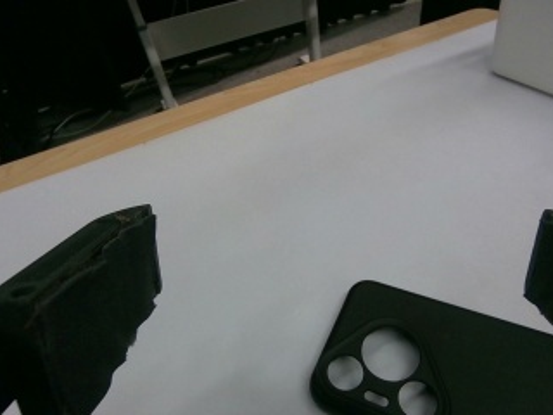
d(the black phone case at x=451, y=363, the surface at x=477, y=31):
0.485 meters.
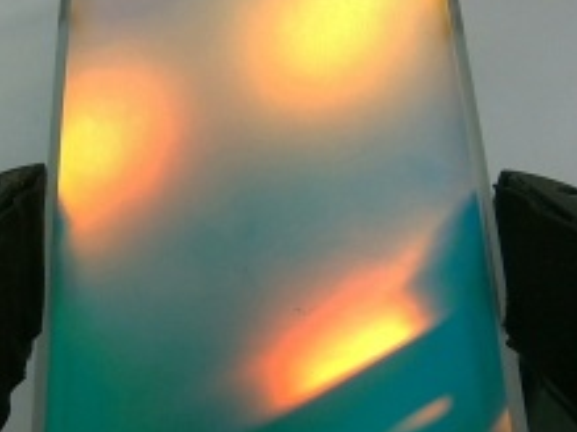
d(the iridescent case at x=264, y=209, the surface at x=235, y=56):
0.025 meters.
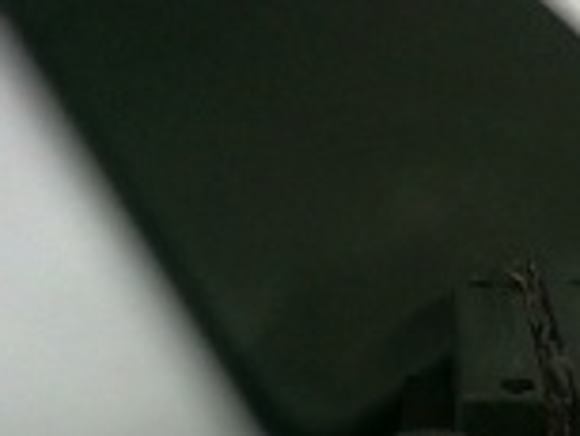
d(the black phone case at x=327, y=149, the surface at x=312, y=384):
0.056 meters.
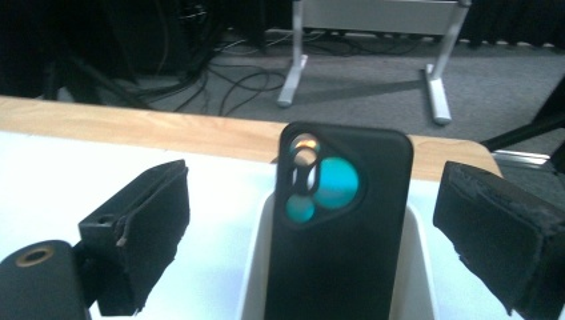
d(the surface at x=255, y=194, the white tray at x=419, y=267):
0.182 meters.
